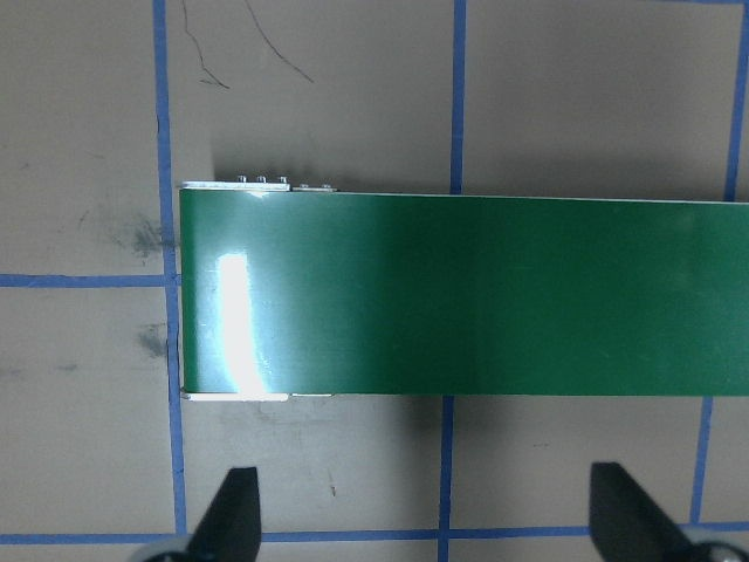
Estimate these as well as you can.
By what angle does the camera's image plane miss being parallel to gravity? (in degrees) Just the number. 82
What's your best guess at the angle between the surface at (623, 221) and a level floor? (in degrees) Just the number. 1
